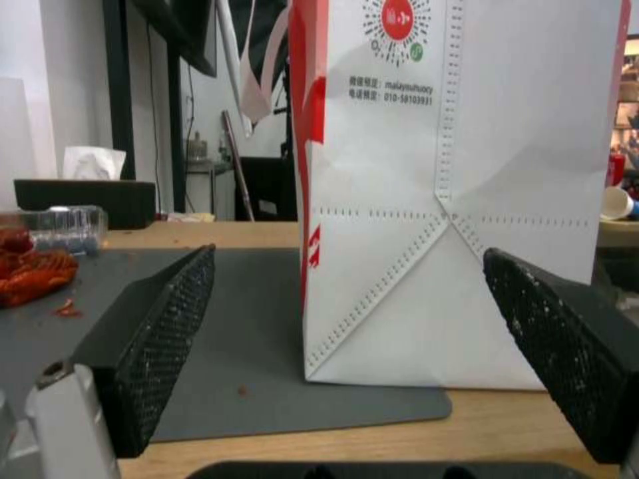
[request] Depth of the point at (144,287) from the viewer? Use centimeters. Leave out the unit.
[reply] 9.1
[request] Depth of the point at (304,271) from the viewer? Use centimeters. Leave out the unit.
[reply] 24.2
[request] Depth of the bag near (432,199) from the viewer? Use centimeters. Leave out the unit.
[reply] 22.3
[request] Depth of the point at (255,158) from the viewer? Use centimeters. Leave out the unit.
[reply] 263.8
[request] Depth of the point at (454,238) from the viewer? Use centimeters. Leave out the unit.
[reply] 22.7
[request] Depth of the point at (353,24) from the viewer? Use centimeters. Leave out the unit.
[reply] 20.6
